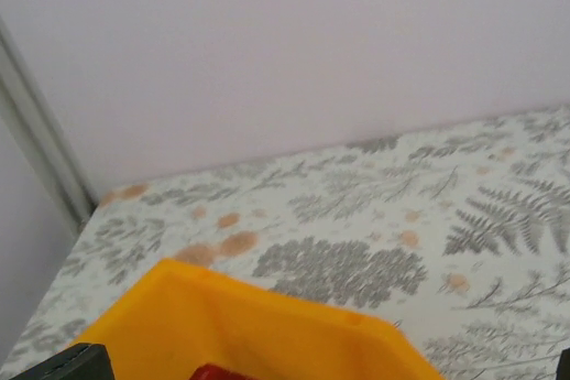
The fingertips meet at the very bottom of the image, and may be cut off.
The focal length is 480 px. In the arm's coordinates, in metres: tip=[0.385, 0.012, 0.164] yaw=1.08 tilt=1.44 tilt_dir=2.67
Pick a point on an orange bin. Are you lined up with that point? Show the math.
Orange bin: pixel (193, 318)
Spot straight below the gripper: below the image
Offset right in the image ≈ -0.098 m
Offset up in the image ≈ 0.129 m
Image right, in the arm's axes = (cos(yaw), sin(yaw)) = (cos(1.08), sin(1.08)) = (0.471, 0.882)
Image up, in the arm's axes = (-sin(yaw), cos(yaw)) = (-0.882, 0.471)
Move = offset right × image right + offset up × image up = -0.098 × (0.471, 0.882) + 0.129 × (-0.882, 0.471) = (-0.160, -0.026) m
Target = tip + move = (0.385, 0.012) + (-0.160, -0.026) = (0.225, -0.014) m
Distance to move = √((-0.160)² + (-0.026)²) = 0.162 m
Lined up (within 0.02 m)? 0.162 ≥ 0.02, so no
